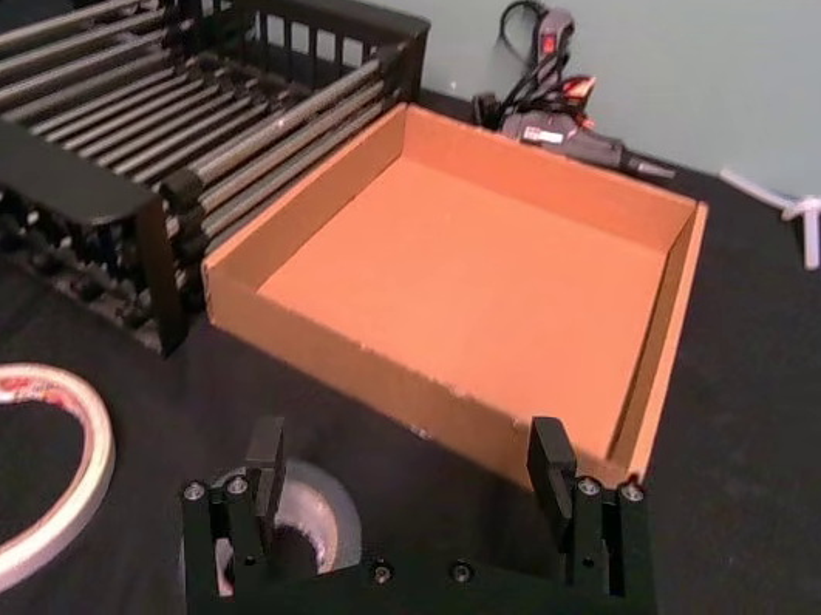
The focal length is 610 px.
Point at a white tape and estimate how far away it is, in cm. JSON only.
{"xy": [91, 461], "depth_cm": 23.0}
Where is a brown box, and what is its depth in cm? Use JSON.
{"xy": [461, 277], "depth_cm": 34.4}
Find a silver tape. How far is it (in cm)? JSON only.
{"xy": [316, 510], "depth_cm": 21.9}
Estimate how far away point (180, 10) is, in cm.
47.5
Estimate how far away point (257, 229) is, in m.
0.30
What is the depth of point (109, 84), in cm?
44.4
